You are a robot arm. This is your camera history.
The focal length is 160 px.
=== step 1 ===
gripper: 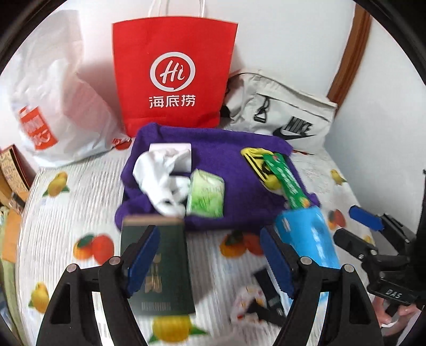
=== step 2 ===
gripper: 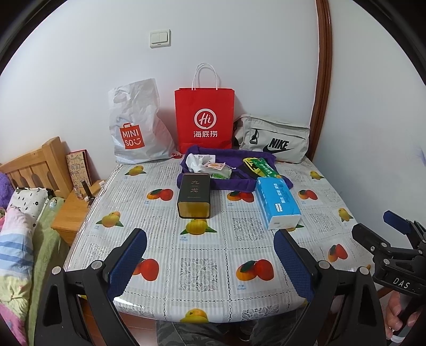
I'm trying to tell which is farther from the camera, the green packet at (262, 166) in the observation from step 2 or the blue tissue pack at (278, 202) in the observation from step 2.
The green packet.
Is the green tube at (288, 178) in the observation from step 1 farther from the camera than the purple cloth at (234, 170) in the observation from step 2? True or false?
False.
